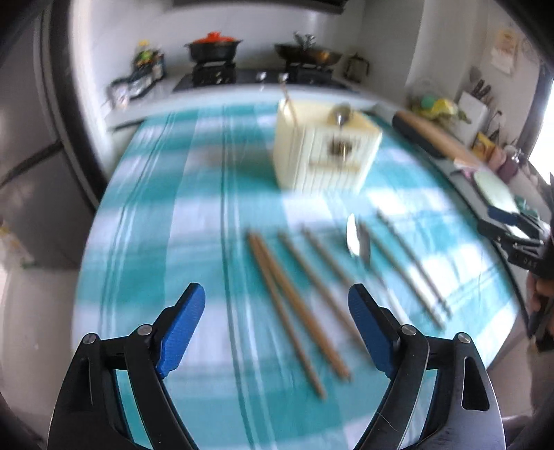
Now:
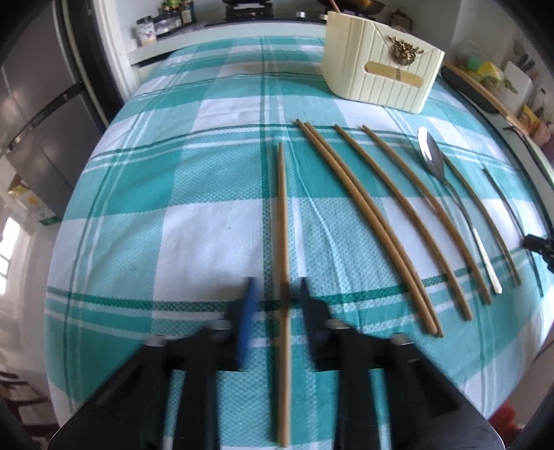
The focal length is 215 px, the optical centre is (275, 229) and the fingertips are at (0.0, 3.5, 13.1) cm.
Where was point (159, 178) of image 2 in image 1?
[152, 286]
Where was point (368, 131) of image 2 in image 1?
[305, 231]
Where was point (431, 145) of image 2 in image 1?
[360, 235]
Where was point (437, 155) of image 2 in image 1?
[364, 243]
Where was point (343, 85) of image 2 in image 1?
[288, 182]
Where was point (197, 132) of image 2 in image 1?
[174, 242]
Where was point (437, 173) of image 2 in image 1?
[362, 258]
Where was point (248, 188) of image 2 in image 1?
[215, 294]
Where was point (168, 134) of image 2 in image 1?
[151, 241]
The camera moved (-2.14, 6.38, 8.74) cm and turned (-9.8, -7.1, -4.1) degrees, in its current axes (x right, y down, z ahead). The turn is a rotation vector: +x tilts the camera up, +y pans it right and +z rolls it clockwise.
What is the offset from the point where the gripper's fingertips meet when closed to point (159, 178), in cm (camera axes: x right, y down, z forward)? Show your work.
Match in image 1: (152, 286)
Lens distortion: too large to triangulate
Depth by eye ≈ 16.8 cm
Right of the camera ≈ -10.3 cm
Down from the camera ≈ -4.5 cm
Offset = (right, down, depth) - fingertips = (-10.3, -4.5, 16.8) - (0.0, 3.5, 13.1) = (-10.3, -8.0, 3.7) cm
Between the fingers? no
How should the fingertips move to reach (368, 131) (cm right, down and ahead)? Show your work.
Match in image 1: (305, 231)
Lens distortion: too large to triangulate
Depth by eye ≈ 20.3 cm
Right of the camera ≈ 10.3 cm
Down from the camera ≈ -10.8 cm
Offset = (right, down, depth) - fingertips = (10.3, -10.8, 20.3) - (0.0, 3.5, 13.1) = (10.3, -14.3, 7.2) cm
Between the fingers? no
